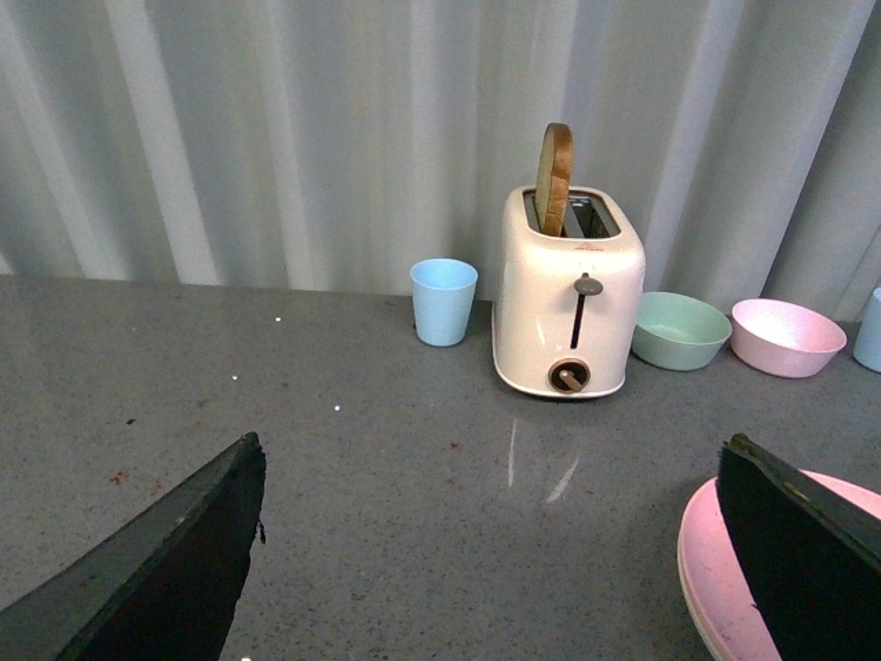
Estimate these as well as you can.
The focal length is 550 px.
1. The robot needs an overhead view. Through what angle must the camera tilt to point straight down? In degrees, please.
60 deg
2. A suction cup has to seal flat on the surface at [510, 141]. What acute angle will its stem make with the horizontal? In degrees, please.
2 deg
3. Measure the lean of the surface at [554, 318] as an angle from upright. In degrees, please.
0 deg
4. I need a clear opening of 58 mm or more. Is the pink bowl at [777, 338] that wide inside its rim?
yes
